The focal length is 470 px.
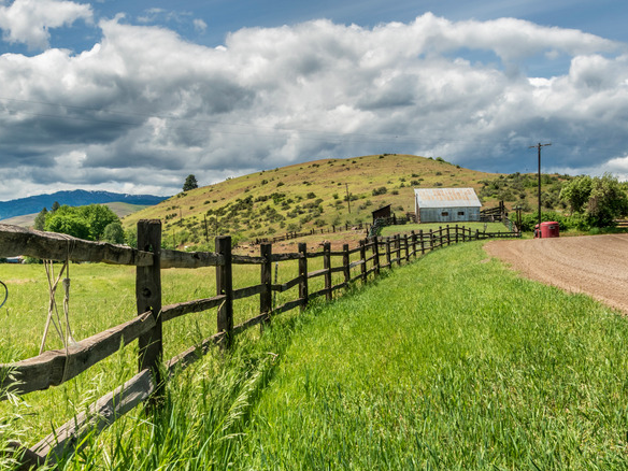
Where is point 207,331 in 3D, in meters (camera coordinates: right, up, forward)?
(-1.66, -1.49, 7.13)

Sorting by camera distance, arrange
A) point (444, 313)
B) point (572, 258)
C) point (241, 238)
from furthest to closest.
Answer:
1. point (241, 238)
2. point (572, 258)
3. point (444, 313)

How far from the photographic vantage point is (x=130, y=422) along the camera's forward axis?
3393 mm

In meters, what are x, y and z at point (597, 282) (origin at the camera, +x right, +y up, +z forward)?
(6.89, -1.15, 12.16)

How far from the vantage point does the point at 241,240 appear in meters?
66.9

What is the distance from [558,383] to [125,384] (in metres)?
3.43

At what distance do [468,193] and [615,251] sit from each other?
4859 centimetres

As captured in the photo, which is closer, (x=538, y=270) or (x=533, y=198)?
(x=538, y=270)

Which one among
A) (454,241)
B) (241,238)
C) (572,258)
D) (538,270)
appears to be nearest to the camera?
(538,270)

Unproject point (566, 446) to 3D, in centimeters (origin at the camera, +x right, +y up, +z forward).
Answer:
(154, -130, 303)

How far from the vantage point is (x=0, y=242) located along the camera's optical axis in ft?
6.76

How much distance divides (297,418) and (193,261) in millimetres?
2067

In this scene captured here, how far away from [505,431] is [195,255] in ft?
10.5

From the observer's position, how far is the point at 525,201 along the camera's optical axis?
251 ft

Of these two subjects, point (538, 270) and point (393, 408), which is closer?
point (393, 408)

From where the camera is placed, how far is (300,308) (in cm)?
925

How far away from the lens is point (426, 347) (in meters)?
5.49

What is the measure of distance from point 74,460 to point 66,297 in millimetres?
869

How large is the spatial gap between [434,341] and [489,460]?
9.62ft

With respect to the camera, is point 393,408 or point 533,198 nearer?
point 393,408

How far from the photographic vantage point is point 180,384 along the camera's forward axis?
3883 mm

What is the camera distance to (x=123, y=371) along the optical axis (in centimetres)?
291

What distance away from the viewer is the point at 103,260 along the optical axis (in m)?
3.02
